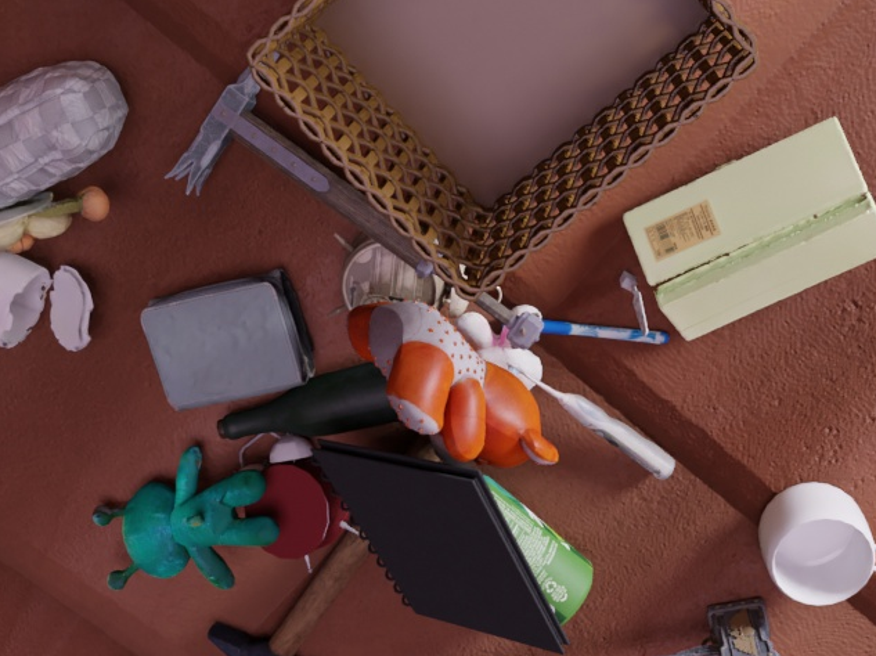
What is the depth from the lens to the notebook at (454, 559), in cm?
105.3
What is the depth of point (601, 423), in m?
1.071
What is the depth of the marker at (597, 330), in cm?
107.6
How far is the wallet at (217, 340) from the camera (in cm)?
107.2
